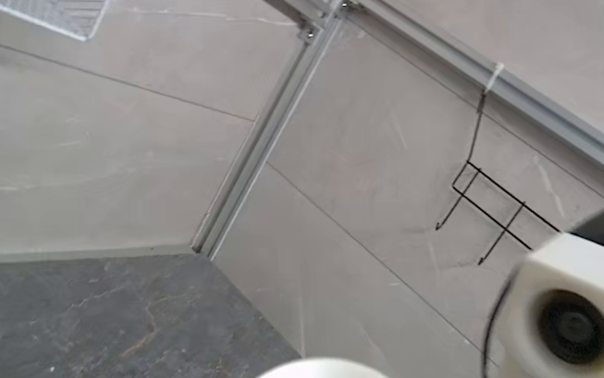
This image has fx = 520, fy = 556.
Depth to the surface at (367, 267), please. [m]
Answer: 0.814
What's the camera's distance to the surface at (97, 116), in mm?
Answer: 661
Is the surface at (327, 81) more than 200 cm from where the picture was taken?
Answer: no
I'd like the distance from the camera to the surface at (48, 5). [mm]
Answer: 459
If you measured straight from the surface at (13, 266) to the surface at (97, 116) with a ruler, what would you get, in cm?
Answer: 19.4
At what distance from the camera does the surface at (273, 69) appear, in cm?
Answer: 86.0
